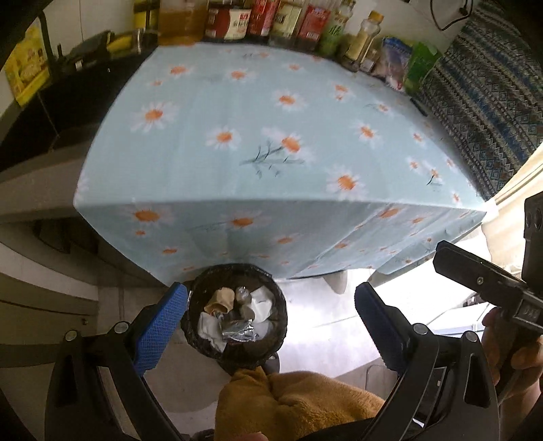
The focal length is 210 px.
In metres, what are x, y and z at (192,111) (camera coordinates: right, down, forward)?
(-0.098, -0.141, 0.215)

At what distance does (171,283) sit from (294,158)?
1.552 ft

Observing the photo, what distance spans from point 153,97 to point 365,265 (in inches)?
28.64

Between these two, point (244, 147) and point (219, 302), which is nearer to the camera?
point (244, 147)

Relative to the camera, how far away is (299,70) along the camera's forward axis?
32.8 cm

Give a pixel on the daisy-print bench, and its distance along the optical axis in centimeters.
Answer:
[257,135], 22.1 centimeters

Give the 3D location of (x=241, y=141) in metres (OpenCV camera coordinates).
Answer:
(-0.033, -0.091, 0.211)

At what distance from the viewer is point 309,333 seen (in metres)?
0.973

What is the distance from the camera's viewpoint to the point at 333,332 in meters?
0.999

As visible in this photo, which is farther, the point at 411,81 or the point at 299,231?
the point at 411,81

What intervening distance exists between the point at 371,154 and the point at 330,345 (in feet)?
3.405

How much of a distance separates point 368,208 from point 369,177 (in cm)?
3.9

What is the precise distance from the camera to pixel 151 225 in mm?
209

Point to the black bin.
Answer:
[234, 315]

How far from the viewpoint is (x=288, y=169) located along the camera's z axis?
211mm

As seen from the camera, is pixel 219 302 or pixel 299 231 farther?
pixel 219 302

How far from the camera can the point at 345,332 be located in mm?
1014

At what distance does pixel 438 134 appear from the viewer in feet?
1.404

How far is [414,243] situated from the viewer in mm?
543
